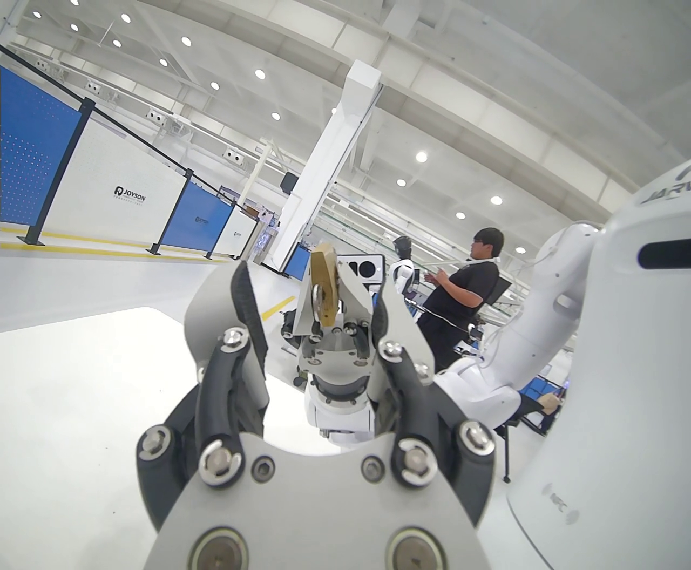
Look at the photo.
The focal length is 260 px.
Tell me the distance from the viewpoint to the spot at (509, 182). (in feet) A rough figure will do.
18 ft

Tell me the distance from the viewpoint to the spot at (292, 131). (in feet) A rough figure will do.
23 ft

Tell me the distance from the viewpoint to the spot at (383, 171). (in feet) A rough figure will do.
23 ft

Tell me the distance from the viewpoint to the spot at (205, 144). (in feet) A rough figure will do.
22 ft

